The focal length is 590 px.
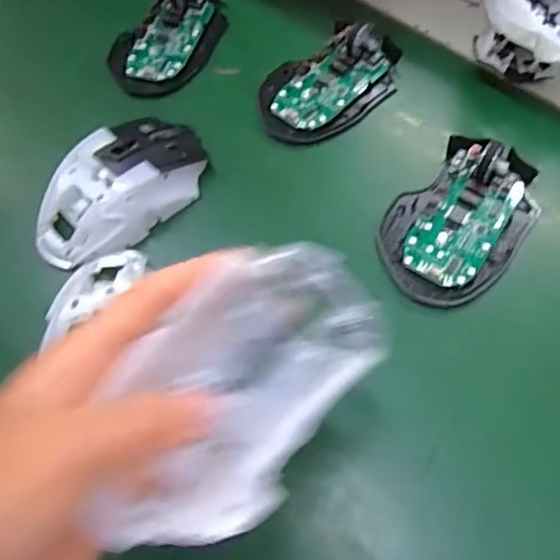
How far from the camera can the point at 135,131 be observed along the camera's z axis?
360mm

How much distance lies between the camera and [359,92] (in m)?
0.393

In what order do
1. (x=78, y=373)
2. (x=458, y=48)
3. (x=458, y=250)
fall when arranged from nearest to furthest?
(x=78, y=373) < (x=458, y=250) < (x=458, y=48)

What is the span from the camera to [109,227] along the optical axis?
342 mm

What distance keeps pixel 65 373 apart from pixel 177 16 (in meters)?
0.328

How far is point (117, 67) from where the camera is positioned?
16.59 inches

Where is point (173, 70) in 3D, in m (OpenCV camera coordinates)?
(-0.076, -0.150, 0.412)

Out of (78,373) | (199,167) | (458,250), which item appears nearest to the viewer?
(78,373)

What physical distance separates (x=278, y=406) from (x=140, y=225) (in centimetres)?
17.0

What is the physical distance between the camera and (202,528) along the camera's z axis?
0.205 metres

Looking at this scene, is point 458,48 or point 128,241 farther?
point 458,48

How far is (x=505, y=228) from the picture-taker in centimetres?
33.9

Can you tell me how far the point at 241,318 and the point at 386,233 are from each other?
0.150m

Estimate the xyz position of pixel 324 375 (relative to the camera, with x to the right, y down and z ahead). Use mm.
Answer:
(16, 34, 218)

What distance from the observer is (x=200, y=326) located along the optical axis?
218mm

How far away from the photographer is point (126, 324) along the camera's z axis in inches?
8.43

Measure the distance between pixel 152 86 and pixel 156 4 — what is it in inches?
3.13

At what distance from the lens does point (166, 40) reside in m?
0.424

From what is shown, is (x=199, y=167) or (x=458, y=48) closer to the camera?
(x=199, y=167)

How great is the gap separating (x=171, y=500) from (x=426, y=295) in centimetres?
17.7

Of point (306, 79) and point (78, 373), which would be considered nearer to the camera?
point (78, 373)

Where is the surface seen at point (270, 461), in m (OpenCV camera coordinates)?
(-0.003, 0.061, 0.207)

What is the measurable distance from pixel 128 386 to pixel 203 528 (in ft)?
0.173
